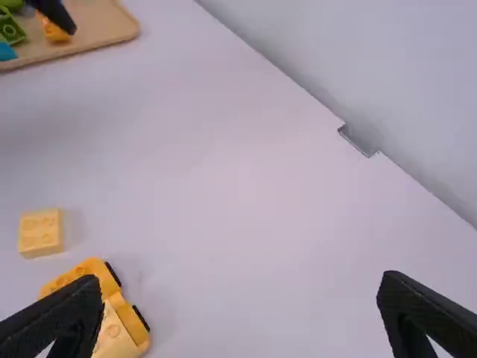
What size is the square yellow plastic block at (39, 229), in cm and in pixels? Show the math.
True size ≈ 4.1 cm
Opposite edges: (38, 212), (41, 255)
Size in the image = √((41 - 38)² + (255 - 212)²) = 43 px
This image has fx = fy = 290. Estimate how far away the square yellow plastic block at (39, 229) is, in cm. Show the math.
Distance = focal length · true size / size in the image = 290 · 4.1 / 43 = 27.7 cm
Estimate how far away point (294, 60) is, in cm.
52.0
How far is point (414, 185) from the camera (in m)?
0.426
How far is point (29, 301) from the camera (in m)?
0.255
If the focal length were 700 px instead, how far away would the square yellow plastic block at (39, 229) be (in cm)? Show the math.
Distance = focal length · true size / size in the image = 700 · 4.1 / 43 = 66.7 cm
